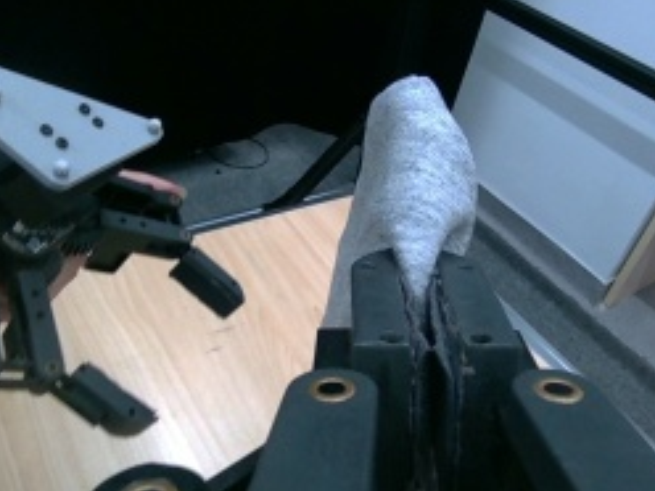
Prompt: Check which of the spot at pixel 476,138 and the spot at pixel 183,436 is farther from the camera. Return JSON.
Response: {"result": "spot at pixel 476,138"}

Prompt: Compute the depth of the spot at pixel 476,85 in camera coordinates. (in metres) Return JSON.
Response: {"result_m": 1.760}

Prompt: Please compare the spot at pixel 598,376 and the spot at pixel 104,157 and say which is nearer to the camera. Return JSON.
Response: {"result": "spot at pixel 104,157"}

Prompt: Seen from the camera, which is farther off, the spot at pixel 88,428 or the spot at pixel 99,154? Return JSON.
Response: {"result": "spot at pixel 88,428"}

